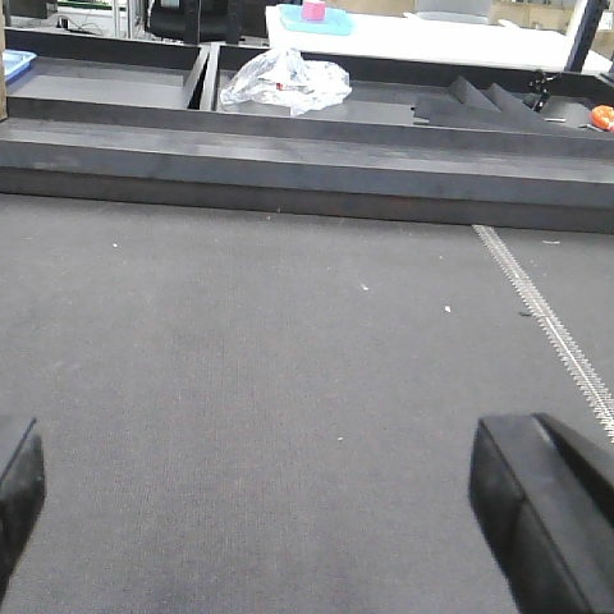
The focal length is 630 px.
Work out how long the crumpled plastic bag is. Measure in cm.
approx. 31 cm
